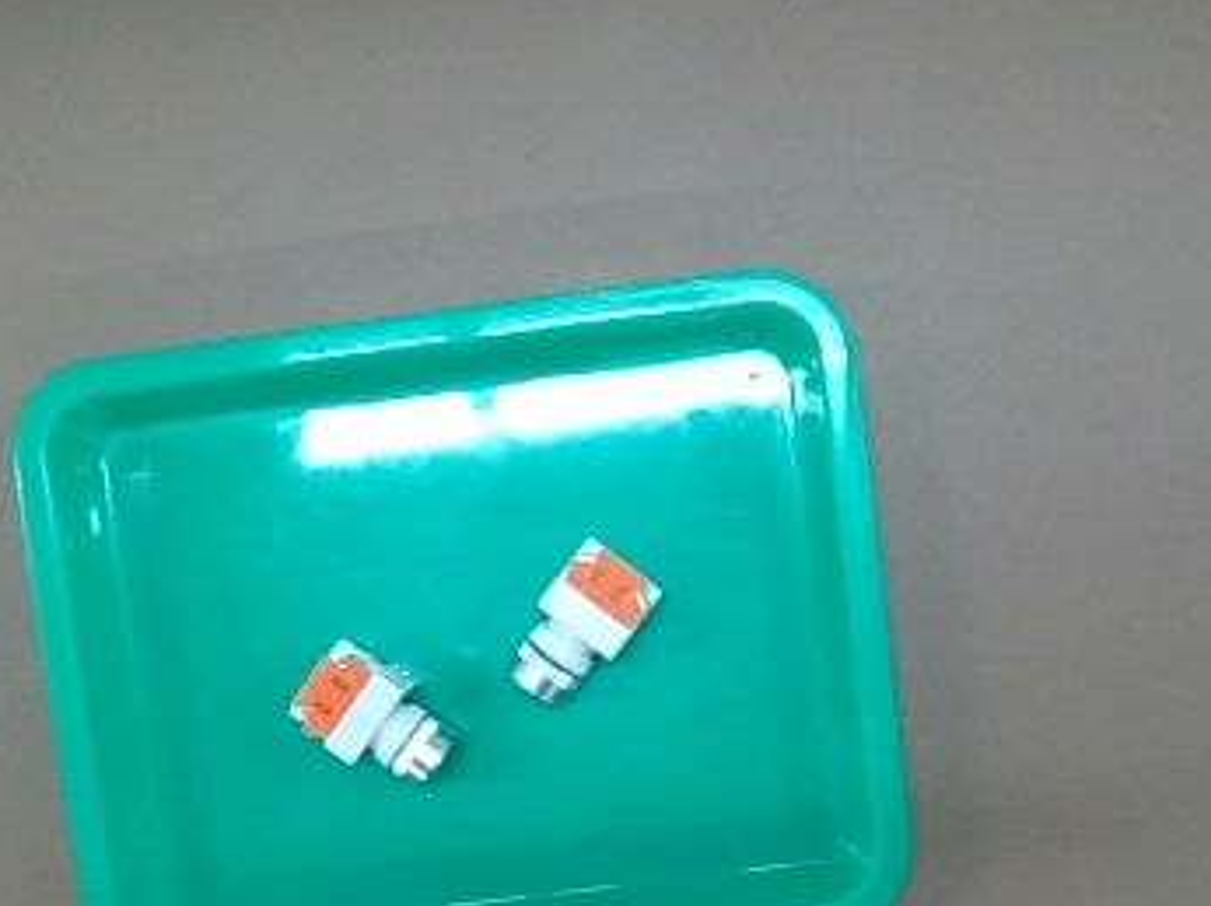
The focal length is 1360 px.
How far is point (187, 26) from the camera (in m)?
0.545
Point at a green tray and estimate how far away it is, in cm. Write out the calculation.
Position in the image: (253, 501)
Opposite edges: (50, 698), (884, 593)
Apparent size = sqrt((884 - 50)**2 + (698 - 593)**2) = 841 px
True size ~ 33.0 cm
Distance from the camera = focal length * true size / apparent size = 1360 * 33.0 / 841 = 53.4 cm
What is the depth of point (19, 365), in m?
0.555
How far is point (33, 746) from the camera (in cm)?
56.6
